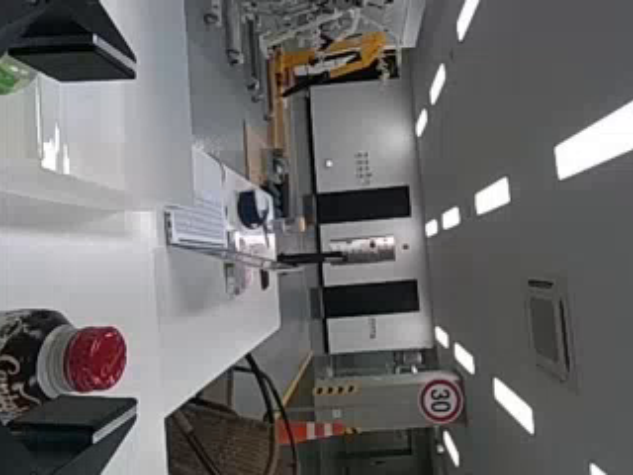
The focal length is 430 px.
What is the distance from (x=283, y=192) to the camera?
217.53 inches

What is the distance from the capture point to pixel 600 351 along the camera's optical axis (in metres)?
2.86

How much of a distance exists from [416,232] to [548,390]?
17.722 ft

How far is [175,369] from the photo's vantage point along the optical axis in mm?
921

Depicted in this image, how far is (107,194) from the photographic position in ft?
1.30

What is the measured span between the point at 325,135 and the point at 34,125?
360.70 inches

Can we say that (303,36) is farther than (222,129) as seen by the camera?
Yes

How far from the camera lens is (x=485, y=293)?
5.42 m

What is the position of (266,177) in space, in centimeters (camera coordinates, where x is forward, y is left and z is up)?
(509.5, 58.6, 71.0)

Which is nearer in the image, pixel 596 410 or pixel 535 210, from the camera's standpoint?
pixel 596 410

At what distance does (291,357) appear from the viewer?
6.94 meters

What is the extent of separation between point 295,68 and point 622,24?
503.6 cm

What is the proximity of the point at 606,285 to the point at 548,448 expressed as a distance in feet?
6.22

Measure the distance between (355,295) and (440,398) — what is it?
4779 mm

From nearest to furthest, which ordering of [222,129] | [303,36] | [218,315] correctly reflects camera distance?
[218,315], [222,129], [303,36]

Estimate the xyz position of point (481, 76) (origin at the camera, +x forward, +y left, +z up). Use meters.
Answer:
(5.040, -1.992, 1.949)

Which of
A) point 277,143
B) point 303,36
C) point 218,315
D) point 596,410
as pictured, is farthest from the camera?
point 277,143

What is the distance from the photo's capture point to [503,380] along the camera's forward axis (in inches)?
193.98

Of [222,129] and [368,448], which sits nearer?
[222,129]

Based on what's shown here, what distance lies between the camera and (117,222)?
53.4 cm

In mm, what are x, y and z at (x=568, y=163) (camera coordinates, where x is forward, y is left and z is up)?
(3125, -1913, 564)

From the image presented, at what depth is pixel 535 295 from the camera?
390.4 centimetres

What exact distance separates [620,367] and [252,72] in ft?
14.35
